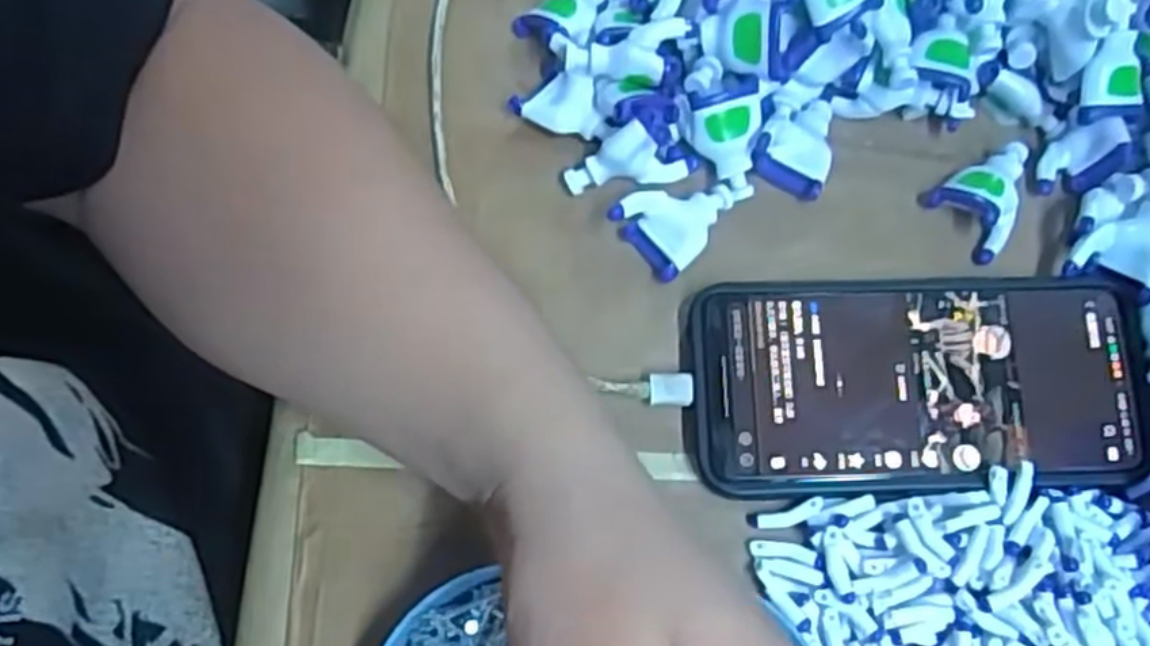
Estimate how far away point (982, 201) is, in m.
0.34
